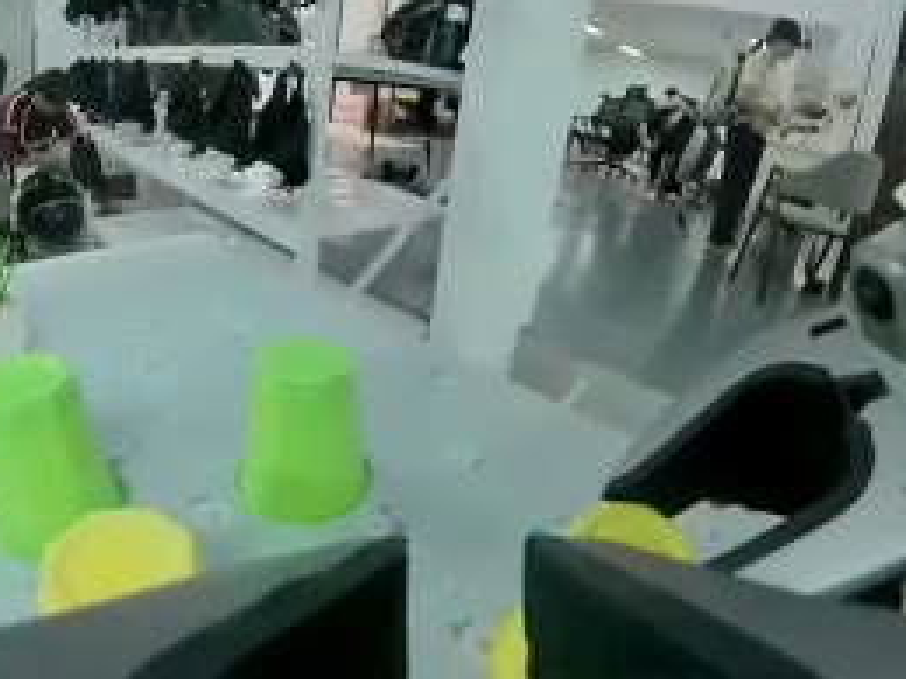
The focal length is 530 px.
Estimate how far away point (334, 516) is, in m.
0.254
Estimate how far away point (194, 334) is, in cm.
40.4
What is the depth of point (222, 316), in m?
0.438
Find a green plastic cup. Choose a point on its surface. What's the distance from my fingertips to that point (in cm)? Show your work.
Where the fingertips would meet: at (497, 529), depth ~ 11.0 cm
Green plastic cup: at (306, 474), depth ~ 24.3 cm
Ahead = object depth - fingertip depth = 24.3 - 11.0 = 13.3 cm
Right of the fingertips ~ -8.3 cm
Down from the fingertips ~ 3.8 cm
Straight-line distance = sqrt(ahead**2 + right**2 + down**2) = sqrt(13.3**2 + (-8.3)**2 + 3.8**2) = 16.1 cm
